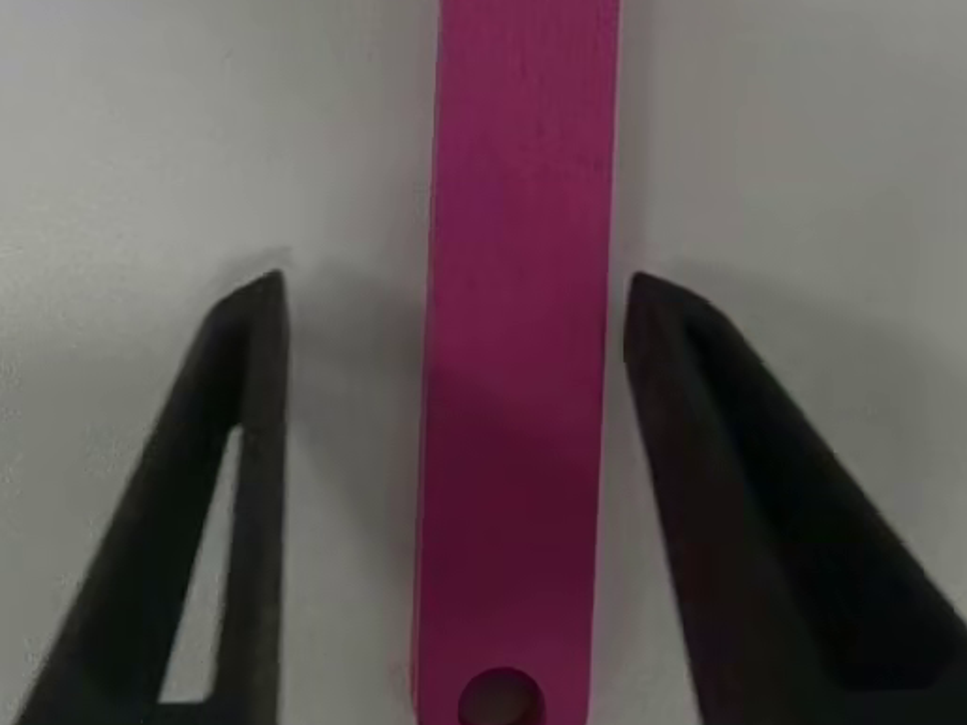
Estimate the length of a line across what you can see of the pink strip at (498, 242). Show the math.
True size ≈ 1.7 cm
Endpoints: (431, 239), (608, 247)
Apparent size = sqrt((608 - 431)^2 + (247 - 239)^2) = 177 px
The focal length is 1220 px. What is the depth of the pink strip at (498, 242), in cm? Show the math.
Distance from the camera = focal length * true size / apparent size = 1220 * 1.7 / 177 = 11.7 cm
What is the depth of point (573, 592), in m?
0.120
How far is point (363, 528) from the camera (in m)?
0.133
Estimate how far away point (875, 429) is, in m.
0.134
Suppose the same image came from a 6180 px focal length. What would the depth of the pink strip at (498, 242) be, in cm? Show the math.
Distance from the camera = focal length * true size / apparent size = 6180 * 1.7 / 177 = 59.4 cm
